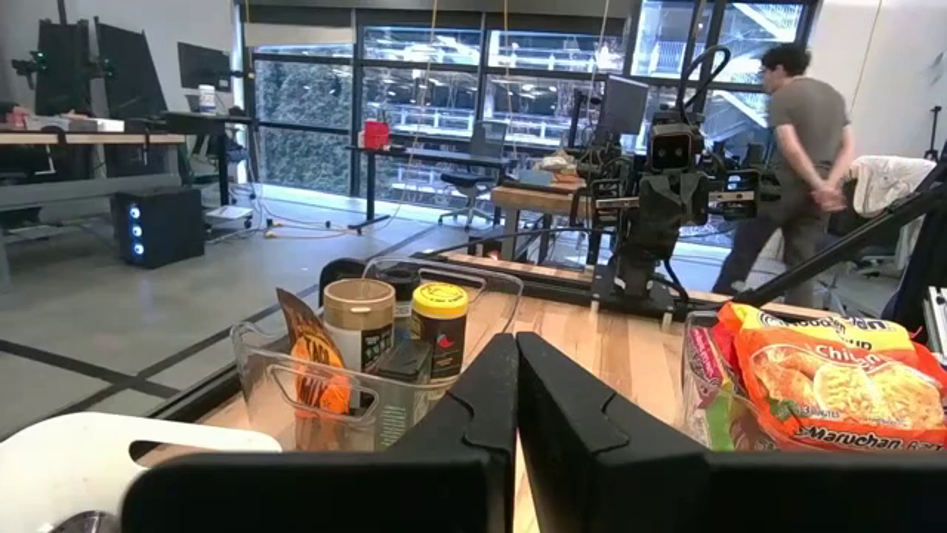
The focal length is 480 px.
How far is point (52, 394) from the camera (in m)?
1.801
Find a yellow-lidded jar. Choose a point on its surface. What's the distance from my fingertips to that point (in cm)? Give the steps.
Where the fingertips would meet: pixel (521, 355), depth ≈ 11.0 cm
Yellow-lidded jar: pixel (441, 301), depth ≈ 40.1 cm
Ahead = object depth − fingertip depth = 40.1 − 11.0 = 29.1 cm
Right of the fingertips ≈ -3.9 cm
Down from the fingertips ≈ 0.6 cm
Distance = √(ahead² + right² + down²) = √(29.1² + (-3.9)² + 0.6²) = 29.4 cm
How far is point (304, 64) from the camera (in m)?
4.820
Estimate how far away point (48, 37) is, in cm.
319.0
